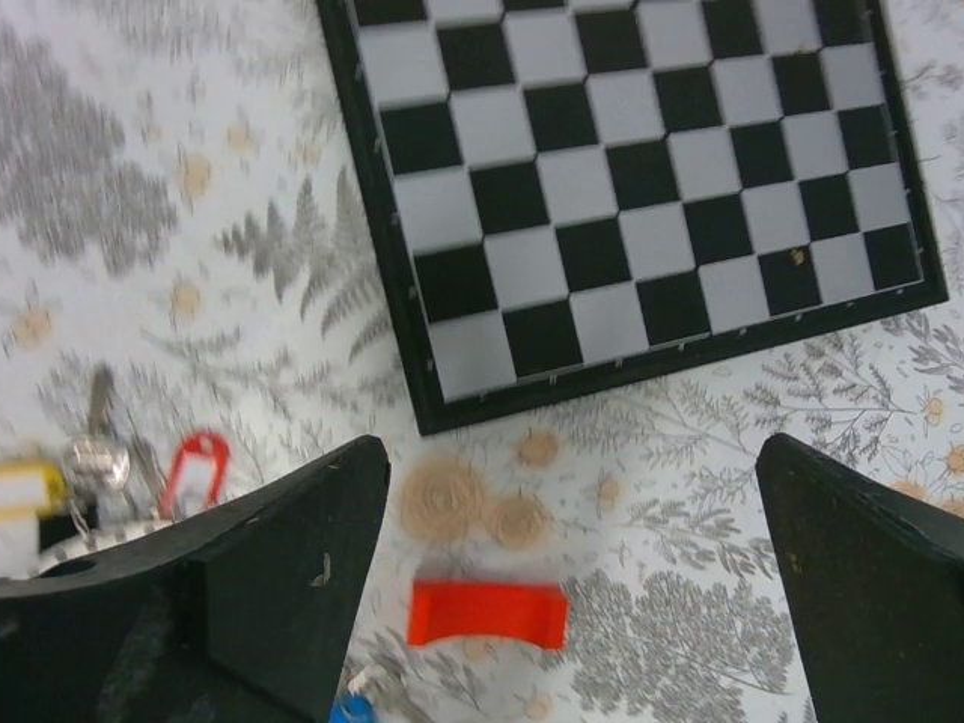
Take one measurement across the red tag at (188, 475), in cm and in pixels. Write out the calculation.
True size: about 2.3 cm
Endpoints: (169, 470), (220, 484)
Size in the image = sqrt((220 - 169)^2 + (484 - 470)^2) = 53 px
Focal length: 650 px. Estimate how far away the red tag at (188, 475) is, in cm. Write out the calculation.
Depth = focal length * true size / size in the image = 650 * 2.3 / 53 = 28.2 cm
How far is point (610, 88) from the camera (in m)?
0.34
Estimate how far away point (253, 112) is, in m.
0.31
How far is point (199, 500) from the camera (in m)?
0.30
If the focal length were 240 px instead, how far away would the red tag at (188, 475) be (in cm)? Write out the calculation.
Depth = focal length * true size / size in the image = 240 * 2.3 / 53 = 10.4 cm
